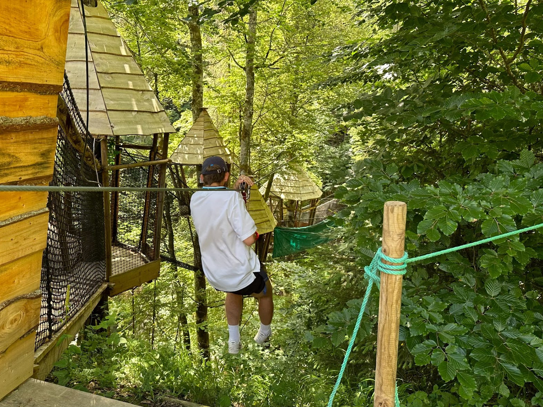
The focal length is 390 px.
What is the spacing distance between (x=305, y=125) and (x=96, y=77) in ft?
31.5

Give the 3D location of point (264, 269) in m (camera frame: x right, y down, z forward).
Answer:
(-0.07, 0.69, 4.09)

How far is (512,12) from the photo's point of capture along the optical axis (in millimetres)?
3020

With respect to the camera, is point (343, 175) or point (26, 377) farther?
point (343, 175)

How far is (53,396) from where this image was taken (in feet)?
5.17

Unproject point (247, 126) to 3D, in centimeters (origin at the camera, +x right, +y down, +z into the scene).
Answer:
(-67, -211, 1062)

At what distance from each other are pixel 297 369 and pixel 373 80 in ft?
12.0

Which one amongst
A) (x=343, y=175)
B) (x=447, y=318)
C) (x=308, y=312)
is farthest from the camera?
(x=308, y=312)

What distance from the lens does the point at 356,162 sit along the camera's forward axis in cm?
294

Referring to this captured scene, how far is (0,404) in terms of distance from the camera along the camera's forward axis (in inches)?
58.1

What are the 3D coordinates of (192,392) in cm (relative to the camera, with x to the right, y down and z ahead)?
(-62, 148, 305)

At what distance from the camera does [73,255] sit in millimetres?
3935

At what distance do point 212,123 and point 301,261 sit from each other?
596cm

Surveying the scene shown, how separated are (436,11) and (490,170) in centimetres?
143

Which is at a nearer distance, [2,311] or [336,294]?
[2,311]

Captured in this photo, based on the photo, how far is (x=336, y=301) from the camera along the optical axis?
5.08m

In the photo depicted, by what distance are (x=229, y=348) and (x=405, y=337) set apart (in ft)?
7.84

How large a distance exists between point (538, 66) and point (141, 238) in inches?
229

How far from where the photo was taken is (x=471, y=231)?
2.42 metres

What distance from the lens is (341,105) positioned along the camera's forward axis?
3.81 m

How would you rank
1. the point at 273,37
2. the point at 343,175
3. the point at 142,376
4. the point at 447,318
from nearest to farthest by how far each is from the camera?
the point at 447,318, the point at 142,376, the point at 343,175, the point at 273,37

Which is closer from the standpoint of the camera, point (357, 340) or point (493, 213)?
point (493, 213)

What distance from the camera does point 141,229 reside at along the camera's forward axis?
6641 millimetres
